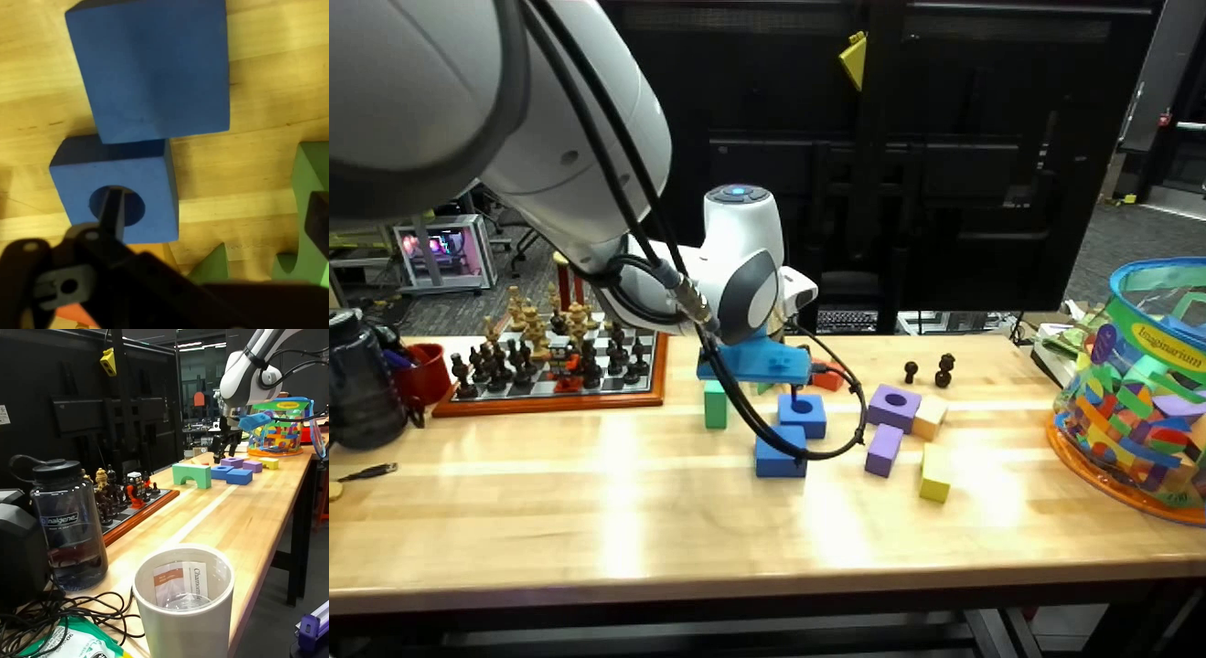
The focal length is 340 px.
From the look of it, the holed blue block near (x=154, y=205) is 23 centimetres from the camera.
The distance from the camera to the point at (x=241, y=183) is 25 centimetres.
The range from the camera to the solid blue block near (x=158, y=68) is 17 centimetres.
